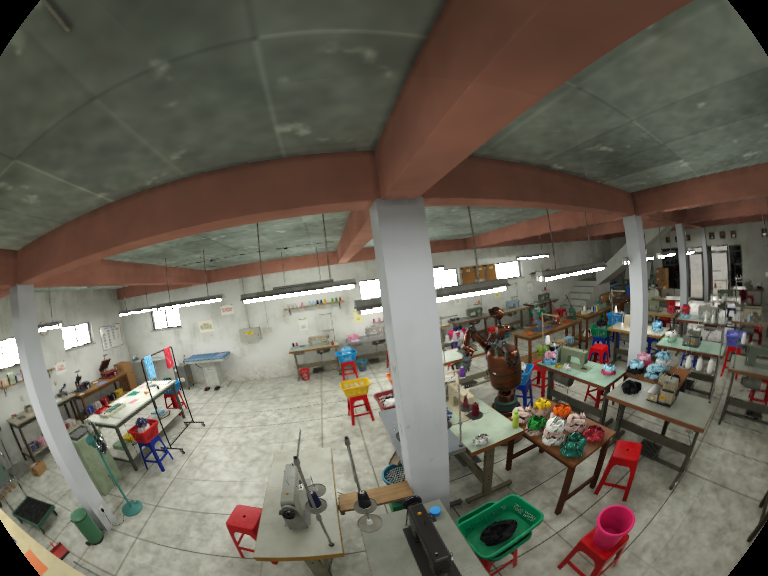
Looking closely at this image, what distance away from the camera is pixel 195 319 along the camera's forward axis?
584.0cm

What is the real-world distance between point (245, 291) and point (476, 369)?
572.1cm

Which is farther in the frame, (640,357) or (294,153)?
(640,357)

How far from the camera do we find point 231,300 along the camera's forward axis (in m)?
6.068

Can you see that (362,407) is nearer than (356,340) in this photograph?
Yes

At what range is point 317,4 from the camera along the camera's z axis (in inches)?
16.08

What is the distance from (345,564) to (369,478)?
119.2 cm

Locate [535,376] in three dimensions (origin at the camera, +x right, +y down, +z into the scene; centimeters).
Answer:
(284.3, 166.1, 434.0)

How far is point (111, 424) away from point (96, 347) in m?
4.171

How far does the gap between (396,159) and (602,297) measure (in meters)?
9.891

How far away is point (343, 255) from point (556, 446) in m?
4.031

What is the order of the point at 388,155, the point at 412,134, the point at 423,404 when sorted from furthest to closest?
the point at 423,404 → the point at 388,155 → the point at 412,134

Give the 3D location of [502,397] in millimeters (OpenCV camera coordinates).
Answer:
(1391, 1286, 2788)

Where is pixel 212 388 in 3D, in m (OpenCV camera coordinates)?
(-4.335, 2.541, 5.556)

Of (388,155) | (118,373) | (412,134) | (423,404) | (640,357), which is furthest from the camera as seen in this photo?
(118,373)

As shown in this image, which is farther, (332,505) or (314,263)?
(314,263)

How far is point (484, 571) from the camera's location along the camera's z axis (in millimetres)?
725

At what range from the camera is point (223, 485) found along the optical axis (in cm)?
224.4

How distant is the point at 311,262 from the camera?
21.013 feet

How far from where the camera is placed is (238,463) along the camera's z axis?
2741 millimetres

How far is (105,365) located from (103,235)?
6.239m

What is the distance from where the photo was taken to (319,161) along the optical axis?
4.499 feet

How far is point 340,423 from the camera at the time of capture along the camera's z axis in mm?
3880
